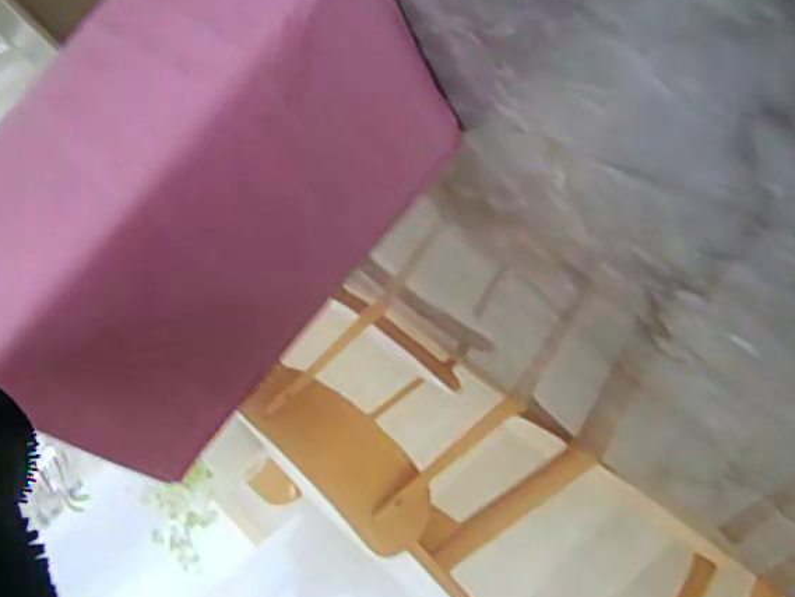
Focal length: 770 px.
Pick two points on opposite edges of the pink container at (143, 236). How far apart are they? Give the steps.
True size ≈ 7.2 cm
Edge pixels: (50, 69), (323, 301)
Size in pixels = √((323 - 50)² + (301 - 69)²) = 358 px
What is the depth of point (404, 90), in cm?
15.6
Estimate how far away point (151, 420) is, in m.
0.16
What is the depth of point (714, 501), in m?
0.31
